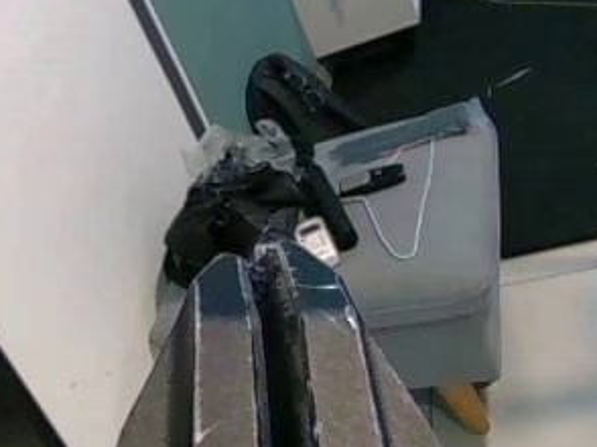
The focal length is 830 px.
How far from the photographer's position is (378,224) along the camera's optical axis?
1151 mm

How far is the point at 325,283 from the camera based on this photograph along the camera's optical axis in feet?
0.304

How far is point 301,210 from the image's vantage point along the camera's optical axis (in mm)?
1203

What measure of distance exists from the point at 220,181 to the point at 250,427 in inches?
43.01

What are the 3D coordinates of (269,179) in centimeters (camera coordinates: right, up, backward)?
(-4.5, 6.5, -120.3)

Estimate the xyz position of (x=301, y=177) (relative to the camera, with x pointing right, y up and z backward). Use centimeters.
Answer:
(0.3, 7.1, -125.0)

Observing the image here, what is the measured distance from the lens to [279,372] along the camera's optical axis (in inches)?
3.35

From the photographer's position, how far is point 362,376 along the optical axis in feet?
0.268

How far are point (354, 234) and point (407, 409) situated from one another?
3.445ft

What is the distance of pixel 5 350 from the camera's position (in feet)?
2.980

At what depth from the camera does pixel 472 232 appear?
42.65 inches

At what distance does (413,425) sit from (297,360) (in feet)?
0.042

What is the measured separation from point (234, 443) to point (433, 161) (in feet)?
3.906

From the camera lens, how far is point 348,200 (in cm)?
121.6

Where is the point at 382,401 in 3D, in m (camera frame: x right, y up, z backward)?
(0.008, -0.018, -0.083)

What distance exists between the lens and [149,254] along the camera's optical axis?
1.228m
